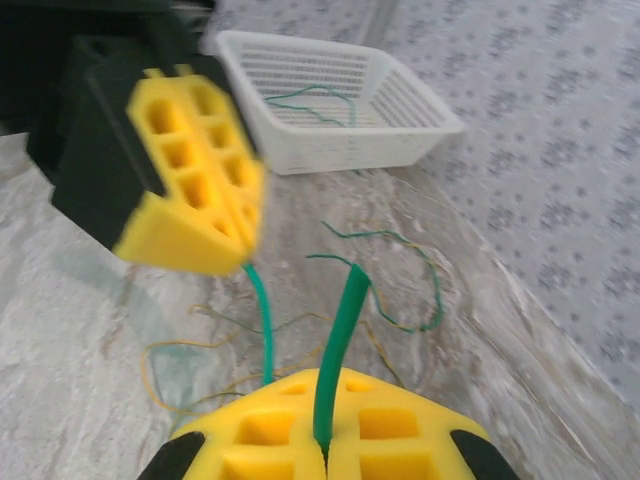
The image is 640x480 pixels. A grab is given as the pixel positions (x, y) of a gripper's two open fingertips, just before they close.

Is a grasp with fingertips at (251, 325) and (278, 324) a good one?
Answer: Yes

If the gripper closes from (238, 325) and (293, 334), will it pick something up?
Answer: Yes

